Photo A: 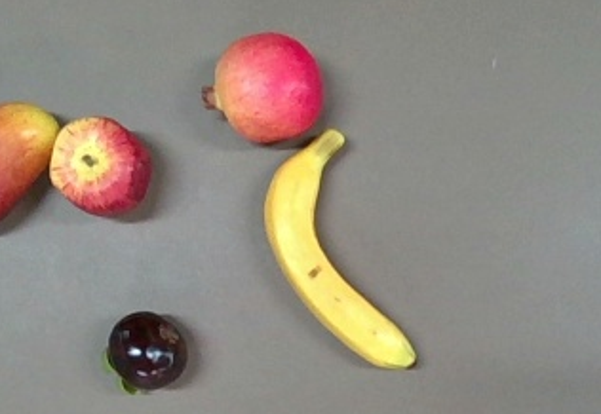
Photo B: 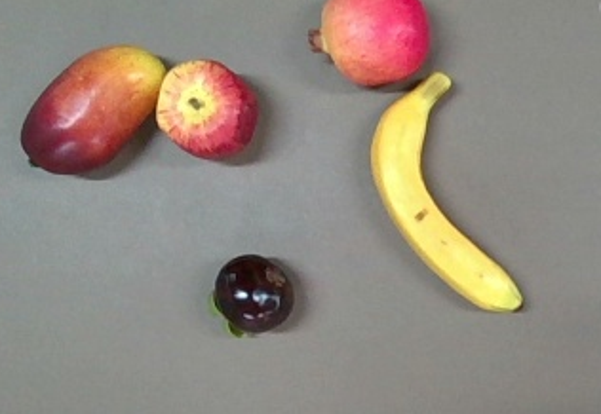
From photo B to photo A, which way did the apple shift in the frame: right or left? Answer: left
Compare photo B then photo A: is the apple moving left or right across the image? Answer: left
